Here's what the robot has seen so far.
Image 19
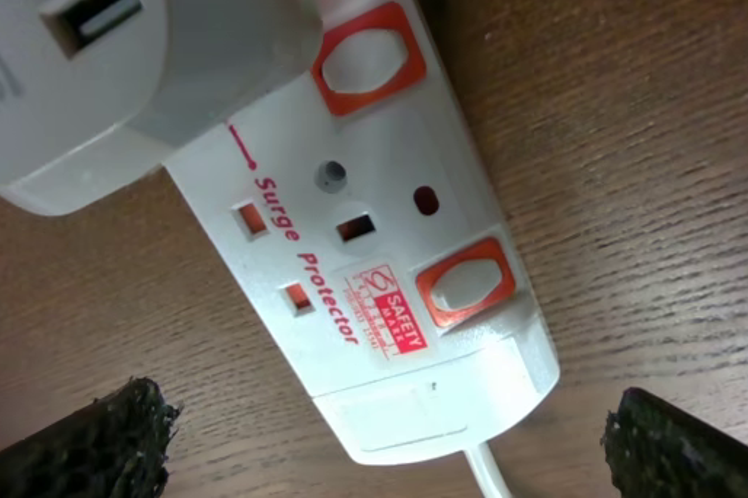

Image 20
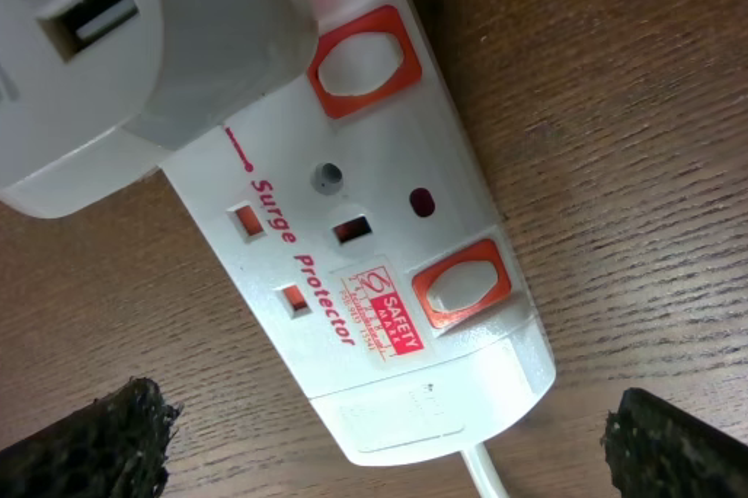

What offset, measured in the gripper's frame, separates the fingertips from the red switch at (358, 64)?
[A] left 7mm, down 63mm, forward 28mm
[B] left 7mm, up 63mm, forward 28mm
[B]
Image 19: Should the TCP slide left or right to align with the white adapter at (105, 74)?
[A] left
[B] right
[A]
